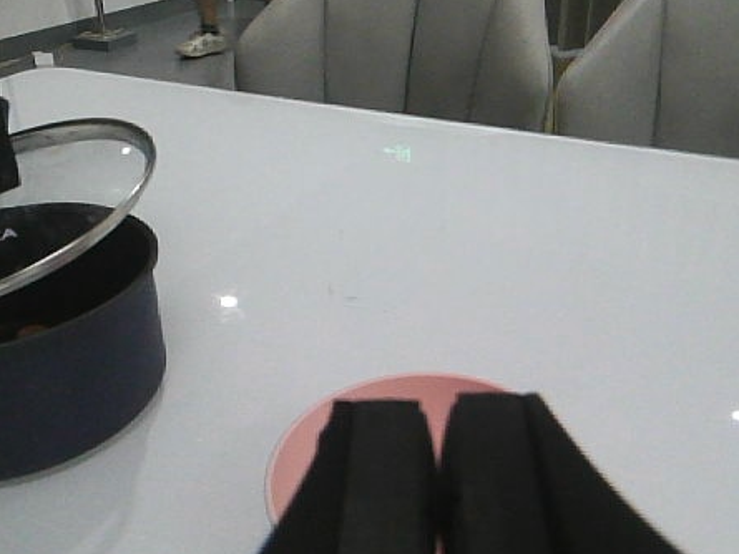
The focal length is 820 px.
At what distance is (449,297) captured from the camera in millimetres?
590

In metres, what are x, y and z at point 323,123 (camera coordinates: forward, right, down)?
(0.936, -0.053, -0.177)

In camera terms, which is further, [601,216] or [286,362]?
[601,216]

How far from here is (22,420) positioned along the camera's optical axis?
42.4 cm

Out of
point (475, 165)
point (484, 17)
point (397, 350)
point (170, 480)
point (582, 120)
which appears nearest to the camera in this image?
point (170, 480)

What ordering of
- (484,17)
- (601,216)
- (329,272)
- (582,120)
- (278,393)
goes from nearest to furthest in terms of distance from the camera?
(278,393) → (329,272) → (601,216) → (582,120) → (484,17)

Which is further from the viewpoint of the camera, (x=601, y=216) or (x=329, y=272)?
(x=601, y=216)

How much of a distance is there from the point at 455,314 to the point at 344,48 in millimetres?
771

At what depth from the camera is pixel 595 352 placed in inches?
20.64

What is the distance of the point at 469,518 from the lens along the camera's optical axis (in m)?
0.088

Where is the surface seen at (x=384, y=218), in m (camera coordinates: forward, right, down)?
(0.710, 0.013, -0.051)

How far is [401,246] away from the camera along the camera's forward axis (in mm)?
663

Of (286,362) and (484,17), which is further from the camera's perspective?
(484,17)

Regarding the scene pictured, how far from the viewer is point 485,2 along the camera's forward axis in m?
1.130

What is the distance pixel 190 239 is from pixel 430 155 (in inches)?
11.12

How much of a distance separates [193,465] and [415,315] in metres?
0.189

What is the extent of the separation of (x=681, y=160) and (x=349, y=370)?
0.476 meters

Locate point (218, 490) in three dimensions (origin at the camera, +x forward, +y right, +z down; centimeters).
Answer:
(43.0, -7.7, 10.8)

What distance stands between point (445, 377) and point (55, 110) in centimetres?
74.6

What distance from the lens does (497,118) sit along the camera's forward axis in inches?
43.82

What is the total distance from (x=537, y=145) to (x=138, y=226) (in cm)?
49.4

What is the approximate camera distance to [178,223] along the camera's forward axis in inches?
28.08

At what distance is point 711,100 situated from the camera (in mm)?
1048
